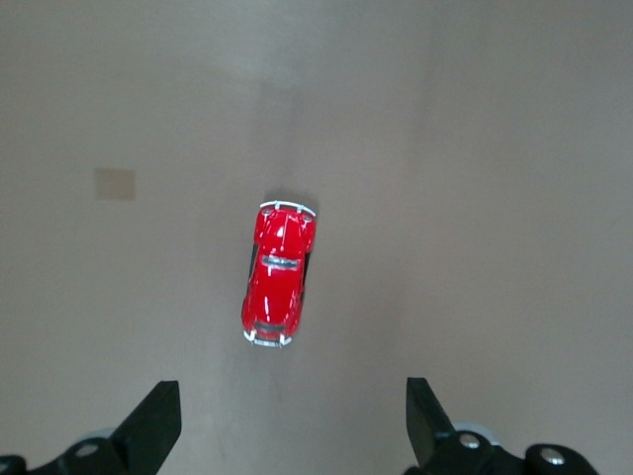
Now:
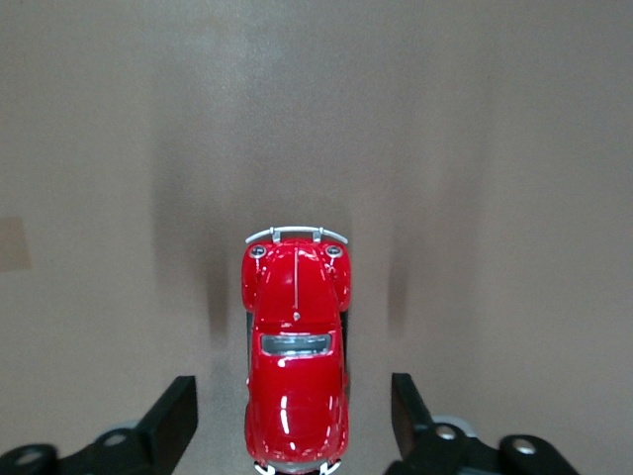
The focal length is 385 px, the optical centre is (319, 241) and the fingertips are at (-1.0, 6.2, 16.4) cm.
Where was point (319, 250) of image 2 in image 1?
[299, 217]
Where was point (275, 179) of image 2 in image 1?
[281, 174]
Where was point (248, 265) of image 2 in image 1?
[260, 218]
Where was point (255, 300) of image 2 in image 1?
[261, 237]
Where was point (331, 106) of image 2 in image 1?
[319, 138]
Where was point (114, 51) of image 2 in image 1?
[204, 91]
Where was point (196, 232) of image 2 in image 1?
[233, 195]
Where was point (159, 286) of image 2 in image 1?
[208, 221]
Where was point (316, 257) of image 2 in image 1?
[297, 220]
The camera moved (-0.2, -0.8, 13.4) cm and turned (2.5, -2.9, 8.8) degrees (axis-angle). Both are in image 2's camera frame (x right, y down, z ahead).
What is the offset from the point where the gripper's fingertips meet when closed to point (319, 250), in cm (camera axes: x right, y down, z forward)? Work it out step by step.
Same point in image 1: (299, 217)
Lens distortion: small, but there's too little parallax to triangulate reliably
Depth by eye ≈ 15.1 cm
Right of the camera = (x - centre x) * depth / focal length = (319 - 319) * 15.1 / 385 = 0.0 cm
Down from the camera = (y - centre y) * depth / focal length = (250 - 241) * 15.1 / 385 = 0.4 cm
Offset = (right, down, depth) - fingertips = (0.0, 0.4, 15.1) - (-1.0, 6.2, 16.4) = (1.0, -5.8, -1.3) cm
Is that point where the fingertips would close? no
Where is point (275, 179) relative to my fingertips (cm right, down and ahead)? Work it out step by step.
Same point in image 1: (281, 174)
Lens distortion: small
With the camera's turn undone = (281, 174) rotated by (-2.5, 2.9, -8.8) degrees = (292, 196)
Shift in x = 292 - 275 = 17 px
Pixels from centre = 292 - 319 = -27 px
Depth = (focal length * move right - pixels from centre * move ahead) / shift = (385 * (-0.2) - (-27) * 13.4) / 17 = (-77 - (-361.8)) / 17 = 284.8 / 17 = 16.8 cm
Right of the camera = (x - centre x) * depth / focal length = (275 - 319) * 16.8 / 385 = -1.9 cm
Down from the camera = (y - centre y) * depth / focal length = (179 - 241) * 16.8 / 385 = -2.7 cm
Offset = (right, down, depth) - fingertips = (-1.9, -2.7, 16.8) - (-1.0, 6.2, 16.4) = (-0.9, -8.9, 0.4) cm
Is that point where the fingertips would close? no
